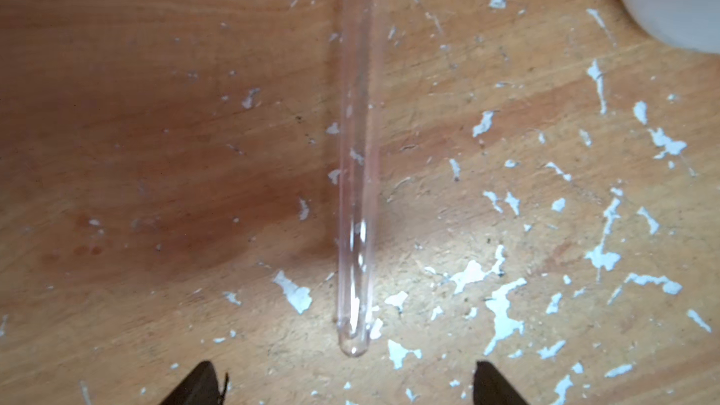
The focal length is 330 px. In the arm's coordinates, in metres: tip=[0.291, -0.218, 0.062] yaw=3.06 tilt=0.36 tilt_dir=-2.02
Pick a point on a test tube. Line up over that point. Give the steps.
Test tube: at (371, 10)
Going straight down, the gripper lands at: (334, 301)
Gap right in the picture ≈ 0.014 m
Gap up in the picture ≈ 0.109 m
Picture right, in the arm's axes = (cos(yaw), sin(yaw)) = (cos(3.06), sin(3.06)) = (-0.997, 0.082)
Picture up, in the arm's axes = (-sin(yaw), cos(yaw)) = (-0.082, -0.997)
Move = gap right × picture right + gap up × picture up = 0.014 × (-0.997, 0.082) + 0.109 × (-0.082, -0.997) = (-0.023, -0.108) m
New position = tip + move = (0.291, -0.218) + (-0.023, -0.108) = (0.268, -0.326) m
Length of the move = √((-0.023)² + (-0.108)²) = 0.110 m
Lined up to begin with (within 0.02 m)? 0.110 ≥ 0.02, so no
